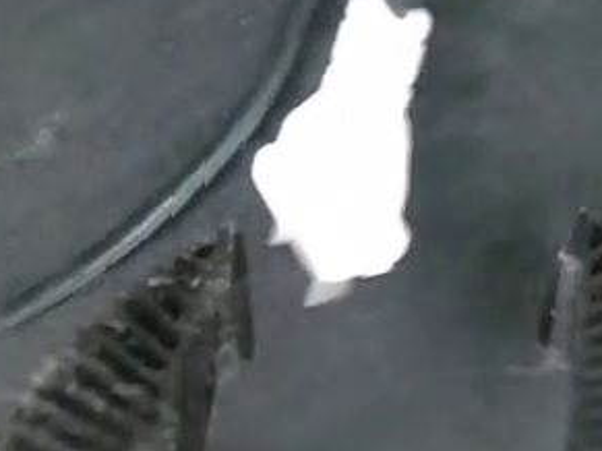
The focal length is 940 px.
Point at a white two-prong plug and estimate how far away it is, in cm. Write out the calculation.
Location: (342, 156)
Edges: (275, 137), (410, 151)
Apparent size = sqrt((410 - 275)^2 + (151 - 137)^2) = 136 px
Actual size ≈ 2.1 cm
Depth = focal length * actual size / apparent size = 940 * 2.1 / 136 = 14.5 cm
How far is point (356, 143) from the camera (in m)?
0.137
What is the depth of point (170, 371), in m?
0.102
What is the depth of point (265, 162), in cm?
14.4
